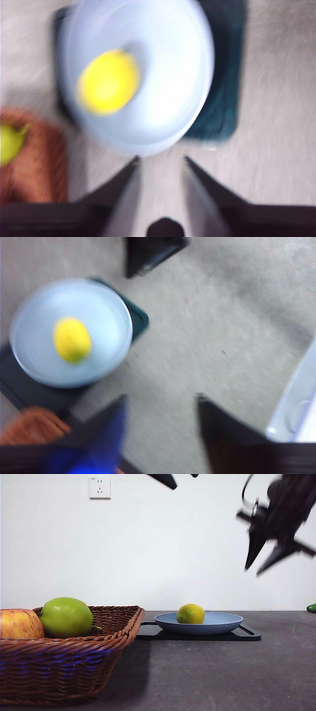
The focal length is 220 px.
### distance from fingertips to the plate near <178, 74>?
141 mm.

